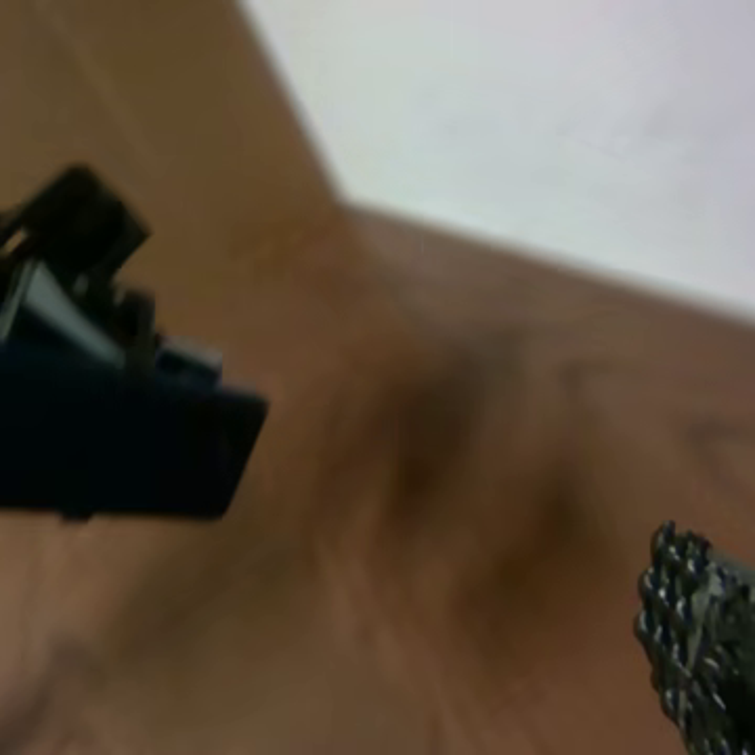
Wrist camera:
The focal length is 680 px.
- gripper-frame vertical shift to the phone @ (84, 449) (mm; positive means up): -86
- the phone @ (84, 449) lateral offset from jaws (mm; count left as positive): +90
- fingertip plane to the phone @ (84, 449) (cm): 19.1
